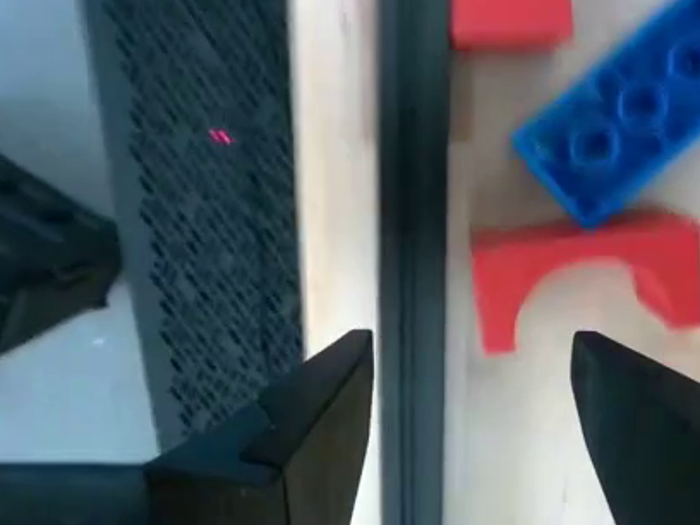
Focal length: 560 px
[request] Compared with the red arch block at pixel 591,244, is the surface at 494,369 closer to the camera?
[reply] no
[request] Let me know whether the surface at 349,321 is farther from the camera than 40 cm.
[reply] no
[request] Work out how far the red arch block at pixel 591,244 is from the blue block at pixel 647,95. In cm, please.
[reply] 4.3
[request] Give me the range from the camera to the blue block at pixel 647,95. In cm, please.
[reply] 13.8
